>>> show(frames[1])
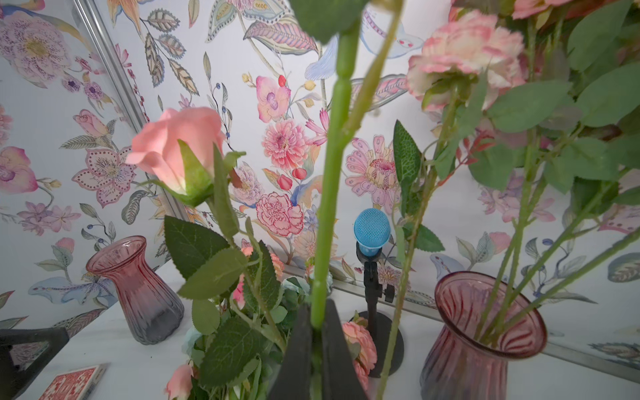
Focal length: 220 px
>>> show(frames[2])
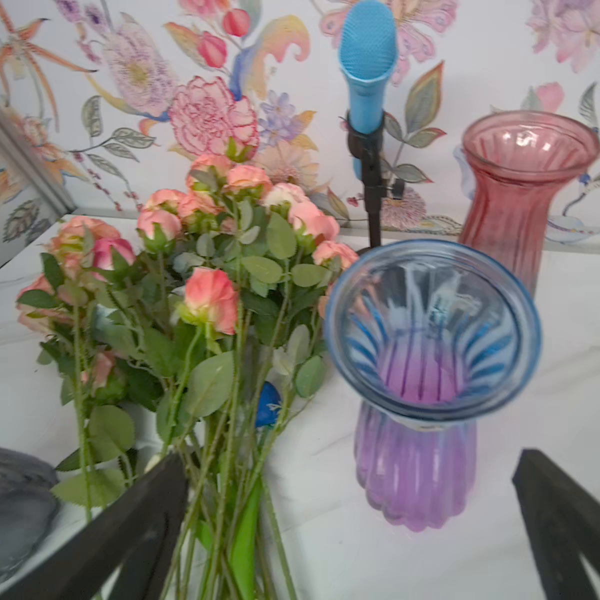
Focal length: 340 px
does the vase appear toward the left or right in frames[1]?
left
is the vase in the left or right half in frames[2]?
right
